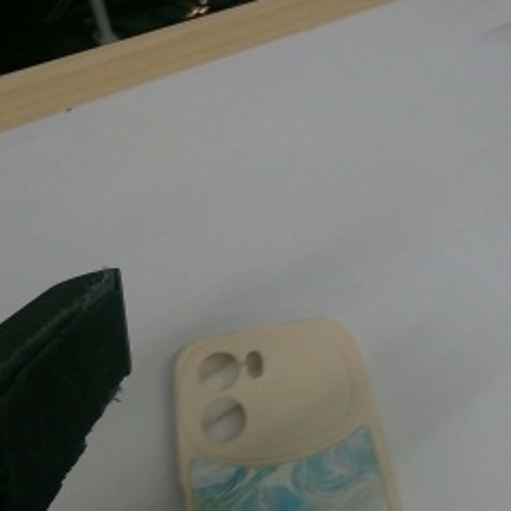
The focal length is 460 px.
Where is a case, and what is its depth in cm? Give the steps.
Pixel: (284, 416)
Edge pixels: (175, 425), (375, 414)
Size in pixels = √((375 − 175)² + (425 − 414)²) = 200 px
Real size ≈ 8.3 cm
Depth = focal length × real size / size in pixels = 460 × 8.3 / 200 = 19.1 cm
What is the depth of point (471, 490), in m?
0.193
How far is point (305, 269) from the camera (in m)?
0.249
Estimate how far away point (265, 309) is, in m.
0.234
